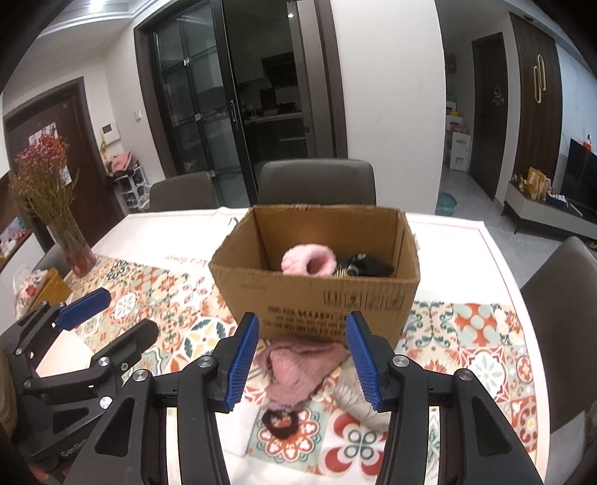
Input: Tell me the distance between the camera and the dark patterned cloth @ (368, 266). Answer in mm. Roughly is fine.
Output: ~353 millimeters.
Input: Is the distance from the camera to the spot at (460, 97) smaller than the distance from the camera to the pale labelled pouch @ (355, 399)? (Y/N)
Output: N.
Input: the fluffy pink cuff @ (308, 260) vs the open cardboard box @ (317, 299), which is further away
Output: The fluffy pink cuff.
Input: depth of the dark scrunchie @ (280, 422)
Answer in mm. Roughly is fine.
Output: ~240 millimeters.
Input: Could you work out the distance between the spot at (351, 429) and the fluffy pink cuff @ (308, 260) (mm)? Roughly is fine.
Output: ~239 millimeters.
